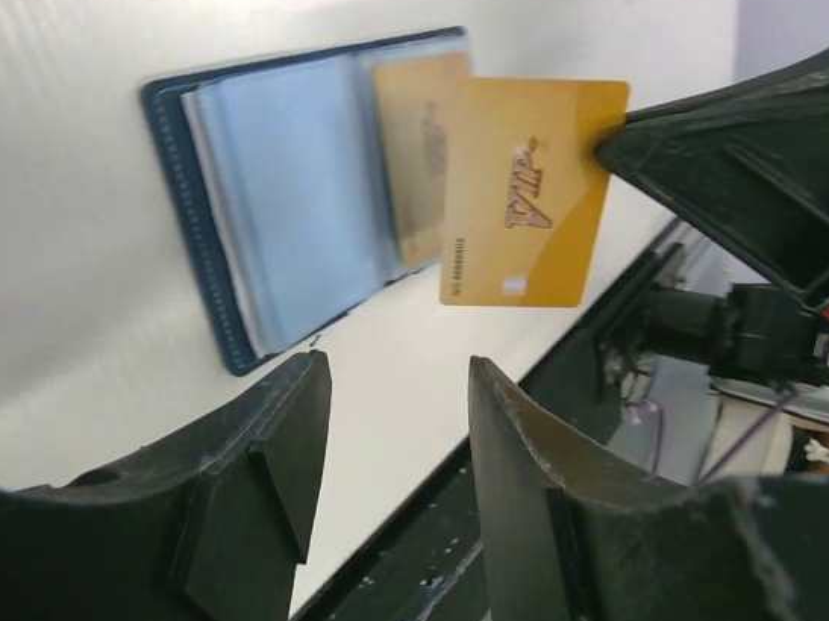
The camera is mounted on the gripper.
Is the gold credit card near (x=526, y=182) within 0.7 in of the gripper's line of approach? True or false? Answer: false
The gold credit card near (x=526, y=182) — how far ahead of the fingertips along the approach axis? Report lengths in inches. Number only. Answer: 2.8
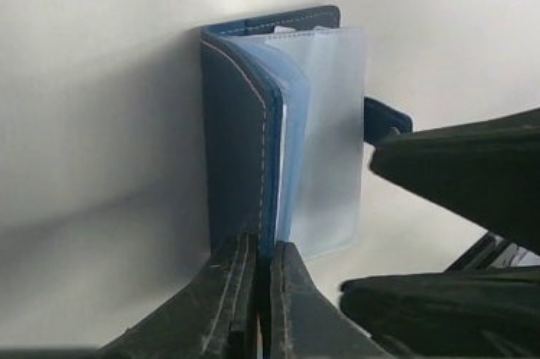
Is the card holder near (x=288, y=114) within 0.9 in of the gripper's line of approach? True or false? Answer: false
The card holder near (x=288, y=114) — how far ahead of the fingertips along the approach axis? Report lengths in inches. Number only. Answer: 0.4
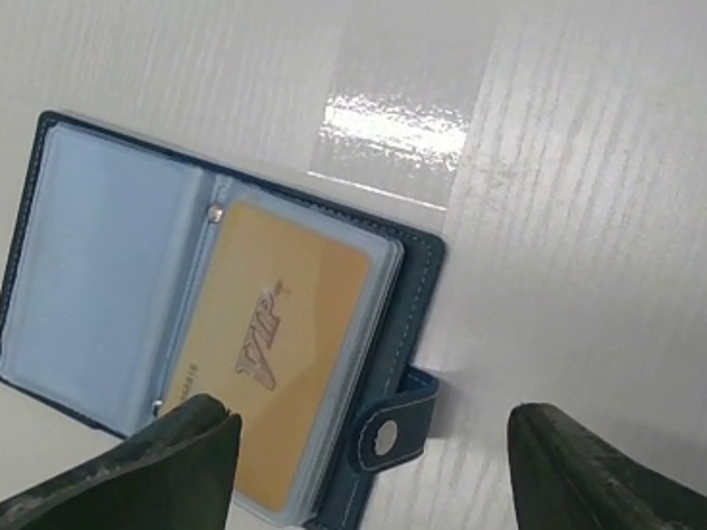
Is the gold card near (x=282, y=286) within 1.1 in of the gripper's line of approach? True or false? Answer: false
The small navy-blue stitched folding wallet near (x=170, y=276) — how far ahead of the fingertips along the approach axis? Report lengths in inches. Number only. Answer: 3.6
